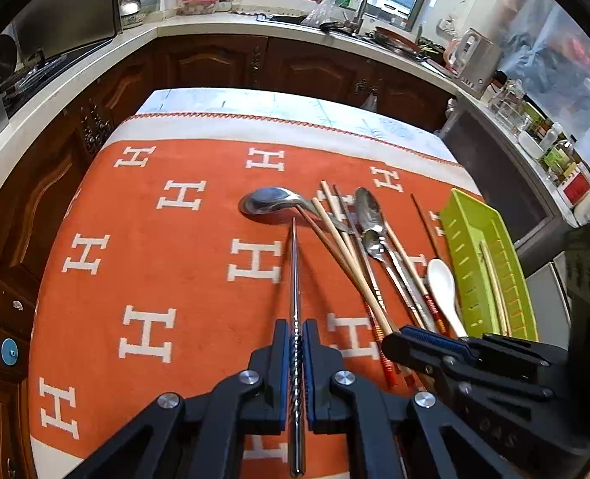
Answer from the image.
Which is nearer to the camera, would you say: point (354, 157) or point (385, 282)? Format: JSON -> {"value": "point (385, 282)"}
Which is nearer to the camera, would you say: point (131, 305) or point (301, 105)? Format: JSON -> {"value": "point (131, 305)"}
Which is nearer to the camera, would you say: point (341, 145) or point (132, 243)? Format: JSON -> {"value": "point (132, 243)"}
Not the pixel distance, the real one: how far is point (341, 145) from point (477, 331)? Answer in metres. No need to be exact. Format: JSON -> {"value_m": 0.31}
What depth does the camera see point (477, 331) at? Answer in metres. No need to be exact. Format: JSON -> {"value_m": 0.21}
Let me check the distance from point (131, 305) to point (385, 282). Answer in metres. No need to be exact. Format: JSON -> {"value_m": 0.24}
